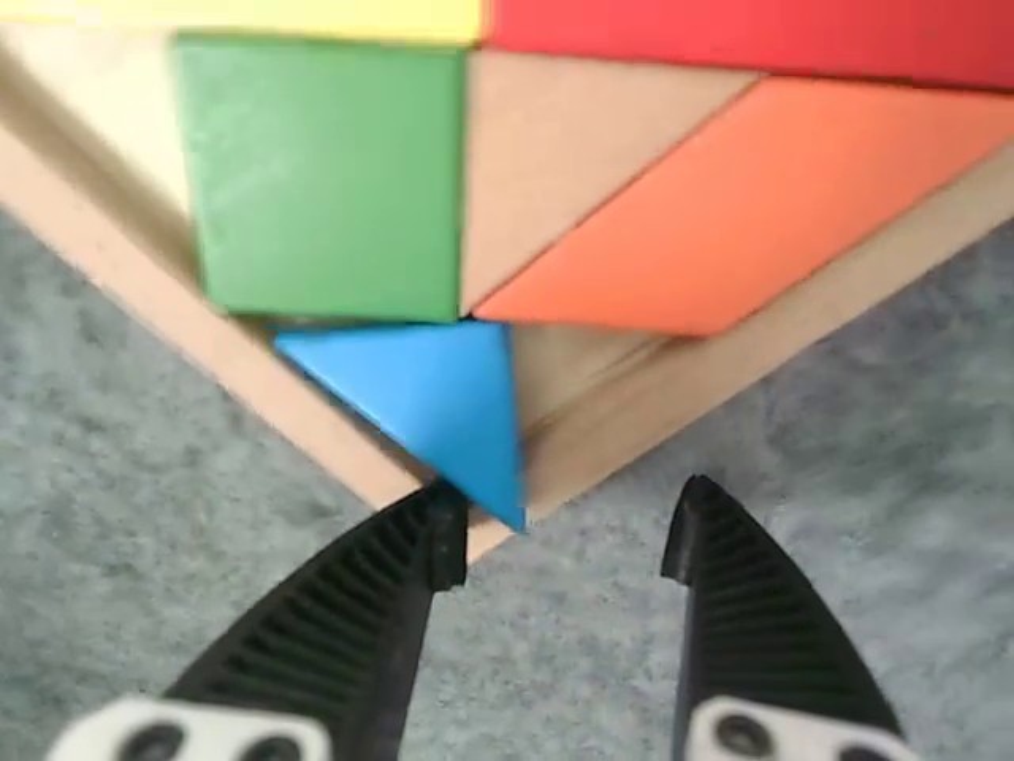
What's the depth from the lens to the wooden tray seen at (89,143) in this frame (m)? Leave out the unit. 0.104
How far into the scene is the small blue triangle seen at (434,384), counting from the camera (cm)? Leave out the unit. 11.5
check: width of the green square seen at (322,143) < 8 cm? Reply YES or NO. YES
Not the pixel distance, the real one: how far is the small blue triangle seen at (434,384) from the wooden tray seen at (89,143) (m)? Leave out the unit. 0.061
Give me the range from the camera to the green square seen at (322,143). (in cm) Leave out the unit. 9.8
